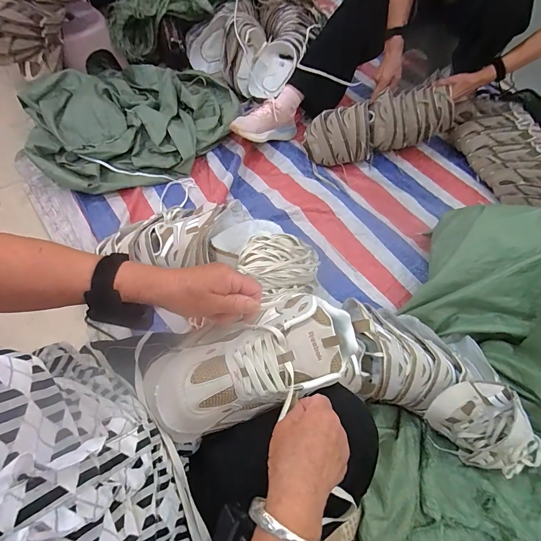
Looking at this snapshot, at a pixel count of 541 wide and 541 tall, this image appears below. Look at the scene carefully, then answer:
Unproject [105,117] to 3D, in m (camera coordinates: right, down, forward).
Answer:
(-0.515, -0.477, 1.031)

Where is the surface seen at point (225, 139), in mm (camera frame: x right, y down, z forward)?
(-151, -443, 1115)

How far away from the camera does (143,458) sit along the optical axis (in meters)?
0.277

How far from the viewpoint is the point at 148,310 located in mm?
384

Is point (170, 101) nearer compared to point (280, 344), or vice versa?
point (280, 344)

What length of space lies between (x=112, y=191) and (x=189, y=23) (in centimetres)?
75.7

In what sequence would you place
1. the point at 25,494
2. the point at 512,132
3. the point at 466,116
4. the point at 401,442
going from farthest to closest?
the point at 466,116
the point at 512,132
the point at 401,442
the point at 25,494

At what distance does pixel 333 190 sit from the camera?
1.060 metres

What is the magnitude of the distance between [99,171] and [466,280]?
1.065 m

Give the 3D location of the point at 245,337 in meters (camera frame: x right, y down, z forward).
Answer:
(-0.029, 0.079, 0.390)

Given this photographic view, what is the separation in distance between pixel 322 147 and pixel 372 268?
42.1 cm

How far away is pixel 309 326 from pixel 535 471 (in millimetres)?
712

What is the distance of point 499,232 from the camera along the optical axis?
2.589ft

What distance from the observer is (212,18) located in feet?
4.059

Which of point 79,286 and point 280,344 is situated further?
point 280,344

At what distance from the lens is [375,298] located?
891 millimetres

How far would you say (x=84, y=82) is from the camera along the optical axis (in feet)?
3.453

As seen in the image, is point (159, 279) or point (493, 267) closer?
point (159, 279)

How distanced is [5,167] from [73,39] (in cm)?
47.2

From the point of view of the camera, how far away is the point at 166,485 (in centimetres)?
32.8

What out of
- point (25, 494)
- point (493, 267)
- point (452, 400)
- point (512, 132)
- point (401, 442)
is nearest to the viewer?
point (25, 494)

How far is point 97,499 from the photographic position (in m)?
0.221

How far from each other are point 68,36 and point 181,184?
613 millimetres
